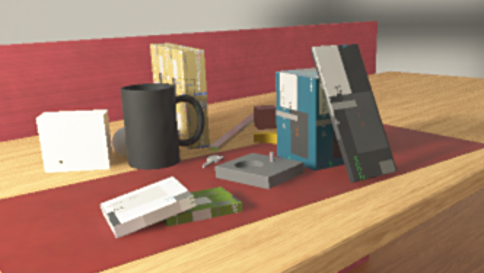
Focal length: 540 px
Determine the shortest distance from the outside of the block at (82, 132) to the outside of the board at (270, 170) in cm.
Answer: 15.4
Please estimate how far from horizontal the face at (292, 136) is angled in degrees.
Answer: 90
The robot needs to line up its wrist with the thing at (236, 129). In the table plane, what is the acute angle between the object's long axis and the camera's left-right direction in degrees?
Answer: 74
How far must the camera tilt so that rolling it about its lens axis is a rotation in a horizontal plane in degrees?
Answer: 77
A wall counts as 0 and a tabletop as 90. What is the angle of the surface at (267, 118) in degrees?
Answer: 0
